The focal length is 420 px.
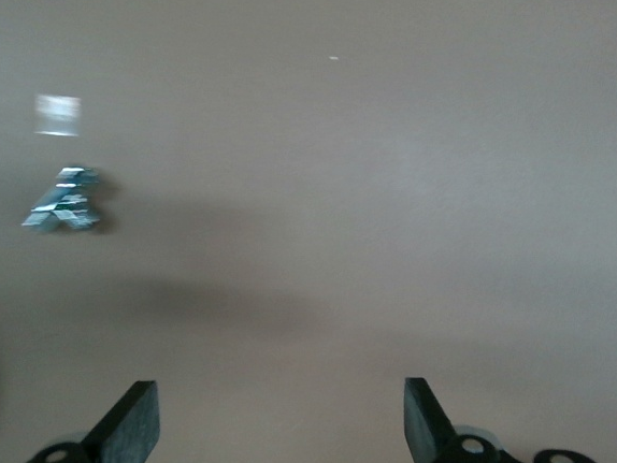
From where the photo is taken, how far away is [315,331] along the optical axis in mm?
353

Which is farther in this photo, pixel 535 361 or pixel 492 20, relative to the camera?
pixel 535 361

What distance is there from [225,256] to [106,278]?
9.6cm

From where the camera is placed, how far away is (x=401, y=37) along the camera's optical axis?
1.084ft

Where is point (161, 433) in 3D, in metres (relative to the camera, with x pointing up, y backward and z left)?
(-0.172, -0.352, 0.125)

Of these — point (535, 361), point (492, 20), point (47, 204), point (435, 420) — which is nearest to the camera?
point (435, 420)

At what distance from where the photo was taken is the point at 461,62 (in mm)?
337

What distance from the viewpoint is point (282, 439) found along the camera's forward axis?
362 mm

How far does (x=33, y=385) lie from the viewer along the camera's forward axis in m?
0.34

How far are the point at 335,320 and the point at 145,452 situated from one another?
0.748ft

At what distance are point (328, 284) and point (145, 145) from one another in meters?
0.18

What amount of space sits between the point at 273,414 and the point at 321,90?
0.27 meters

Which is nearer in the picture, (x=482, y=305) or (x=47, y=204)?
(x=47, y=204)

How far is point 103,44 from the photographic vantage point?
0.31 metres

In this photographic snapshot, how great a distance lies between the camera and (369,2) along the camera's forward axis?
1.068ft

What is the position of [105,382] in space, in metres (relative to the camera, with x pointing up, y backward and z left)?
(-0.126, -0.343, 0.168)

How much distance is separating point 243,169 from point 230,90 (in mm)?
61

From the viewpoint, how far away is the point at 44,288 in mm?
330

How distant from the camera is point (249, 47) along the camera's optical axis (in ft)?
1.05

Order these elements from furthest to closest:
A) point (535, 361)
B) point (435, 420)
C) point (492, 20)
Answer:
point (535, 361)
point (492, 20)
point (435, 420)

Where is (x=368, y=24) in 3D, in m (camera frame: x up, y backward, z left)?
(0.164, -0.327, -0.047)

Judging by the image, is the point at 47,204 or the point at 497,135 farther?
the point at 497,135
